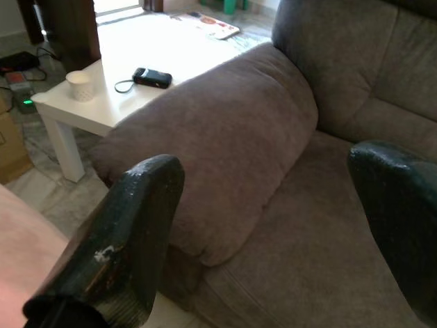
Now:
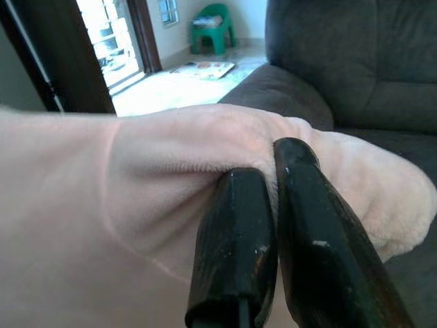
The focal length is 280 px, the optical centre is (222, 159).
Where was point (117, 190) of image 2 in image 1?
out of view
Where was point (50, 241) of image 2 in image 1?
out of view
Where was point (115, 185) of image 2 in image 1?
out of view
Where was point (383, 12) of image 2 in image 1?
[399, 27]
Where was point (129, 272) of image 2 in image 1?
out of view
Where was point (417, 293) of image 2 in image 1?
[339, 311]
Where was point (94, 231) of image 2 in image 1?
out of view
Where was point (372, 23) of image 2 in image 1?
[386, 36]
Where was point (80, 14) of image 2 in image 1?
out of view
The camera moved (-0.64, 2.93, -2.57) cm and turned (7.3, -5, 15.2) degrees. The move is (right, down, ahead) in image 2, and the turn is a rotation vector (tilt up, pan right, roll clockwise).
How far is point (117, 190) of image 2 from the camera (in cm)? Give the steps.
In image 1: out of view, so can't triangulate
Depth ≈ 9.2 cm
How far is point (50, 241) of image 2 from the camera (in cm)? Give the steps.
In image 1: out of view, so can't triangulate
Depth ≈ 10.0 cm
